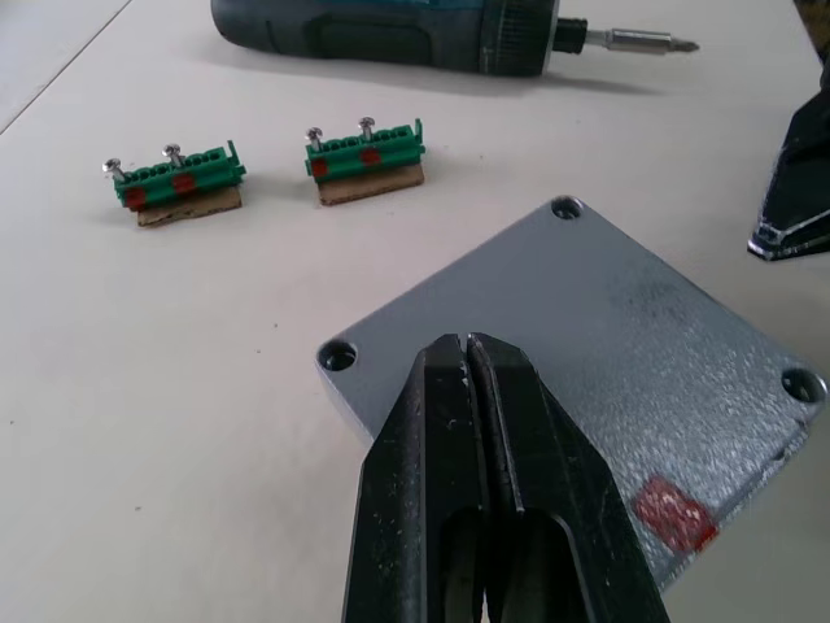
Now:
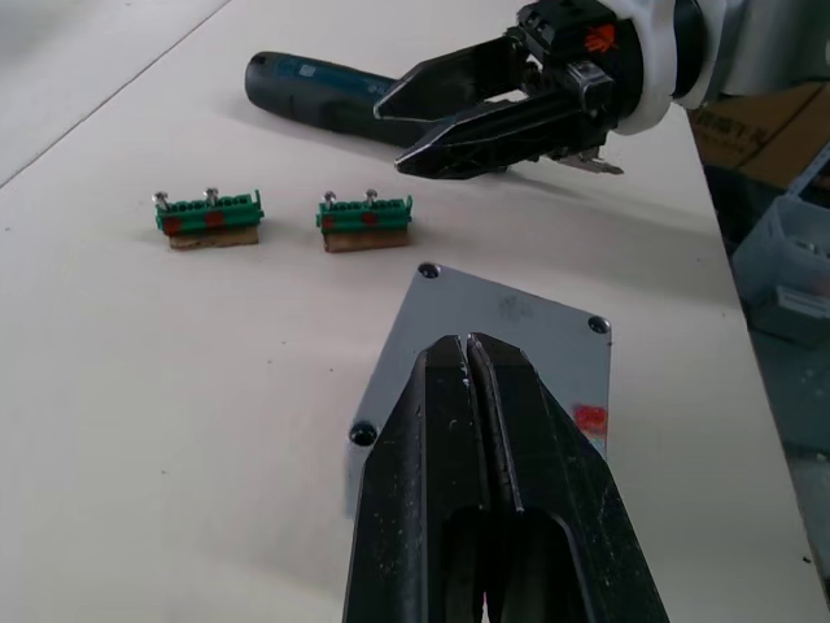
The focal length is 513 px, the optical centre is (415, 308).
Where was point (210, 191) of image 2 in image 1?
[171, 149]
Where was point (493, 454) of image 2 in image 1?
on the gripper
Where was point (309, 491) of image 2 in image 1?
[314, 516]
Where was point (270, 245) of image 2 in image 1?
[256, 207]
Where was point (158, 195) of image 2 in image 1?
[110, 163]
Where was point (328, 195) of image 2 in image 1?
[313, 132]
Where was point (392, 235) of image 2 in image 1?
[402, 173]
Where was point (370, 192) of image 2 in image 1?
[365, 121]
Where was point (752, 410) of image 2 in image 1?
out of view
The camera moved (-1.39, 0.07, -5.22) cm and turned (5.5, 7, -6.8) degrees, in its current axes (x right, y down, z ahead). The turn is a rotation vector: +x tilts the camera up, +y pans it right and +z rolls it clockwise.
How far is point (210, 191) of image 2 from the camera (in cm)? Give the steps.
Same point in image 1: (171, 149)
Lens distortion: small
With the camera's turn undone = (171, 149) rotated by (-5.5, -7, 6.8) degrees = (117, 161)
Parallax in x = 117 − 210 = -93 px
Pixels from centre = 117 − 415 = -298 px
Depth = (focal length × move right − pixels from centre × move ahead) / parallax = (513 × (-1.39) − (-298) × (-5.22)) / (-93) = (-713.07 − 1555.56) / (-93) = -2268.63 / (-93) = 24.4 cm
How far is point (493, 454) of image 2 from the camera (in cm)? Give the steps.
Same point in image 1: it moves with the camera, so can't triangulate
Depth ≈ 6.5 cm
